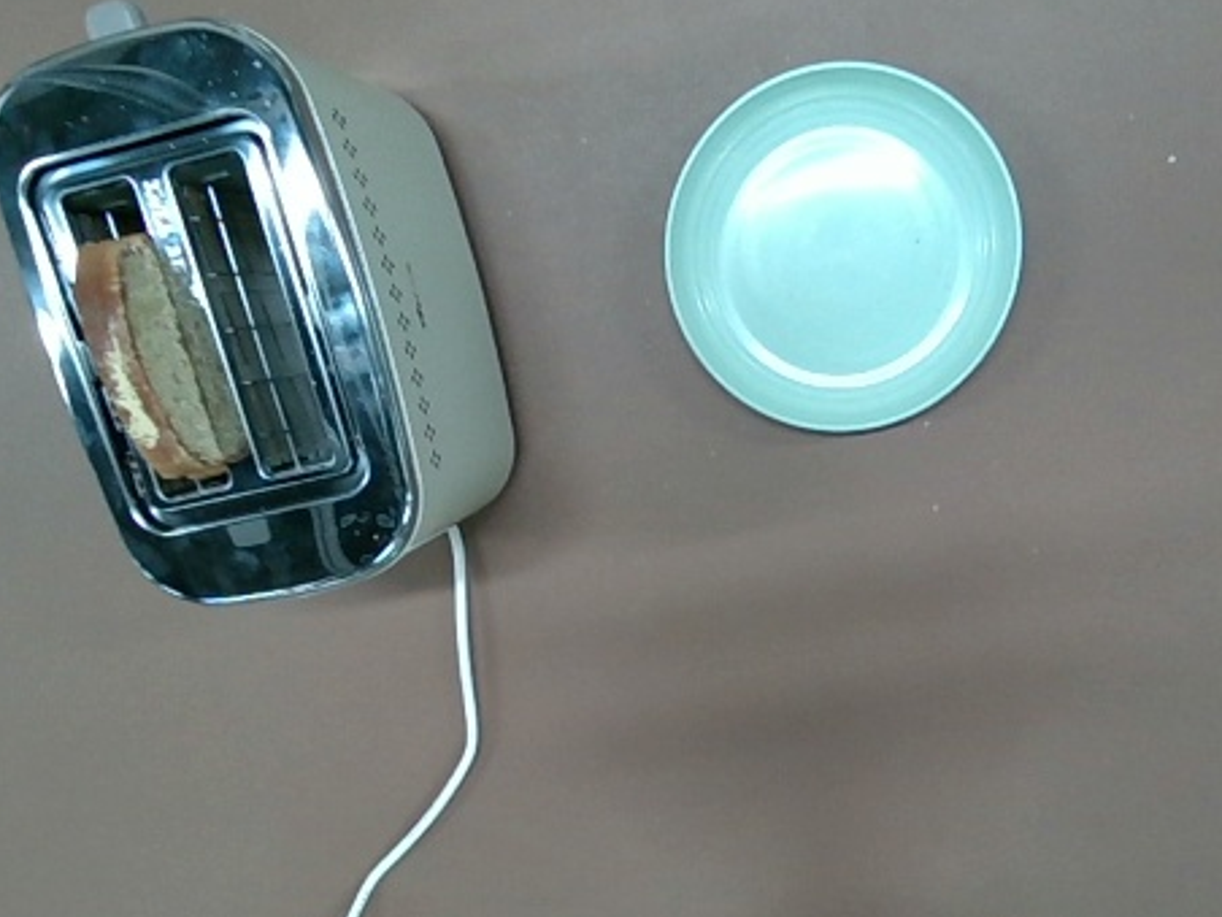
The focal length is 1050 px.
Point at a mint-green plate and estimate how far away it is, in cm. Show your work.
Pixel: (844, 242)
Opposite edges: (843, 63), (843, 434)
Apparent size = 434 - 63 = 371 px
Actual size ≈ 20.1 cm
Distance = focal length × actual size / apparent size = 1050 × 20.1 / 371 = 56.9 cm
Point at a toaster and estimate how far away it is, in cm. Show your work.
Pixel: (241, 304)
Opposite edges: (174, 22), (342, 582)
Apparent size = √((342 - 174)² + (582 - 22)²) = 585 px
Actual size ≈ 24.5 cm
Distance = focal length × actual size / apparent size = 1050 × 24.5 / 585 = 44.0 cm
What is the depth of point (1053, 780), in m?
0.678
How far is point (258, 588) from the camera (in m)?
0.489
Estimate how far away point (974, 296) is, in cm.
59.1
